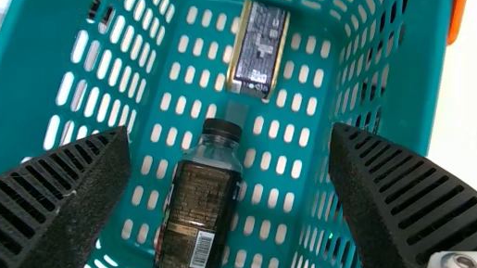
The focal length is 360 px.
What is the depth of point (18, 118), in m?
0.231
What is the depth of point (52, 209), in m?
0.091
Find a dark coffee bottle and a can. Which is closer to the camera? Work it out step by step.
Dark coffee bottle: pixel (195, 216), depth ≈ 33.1 cm
Can: pixel (259, 48), depth ≈ 37.7 cm
Depths: 33.1 < 37.7
Answer: dark coffee bottle
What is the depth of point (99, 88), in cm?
31.5
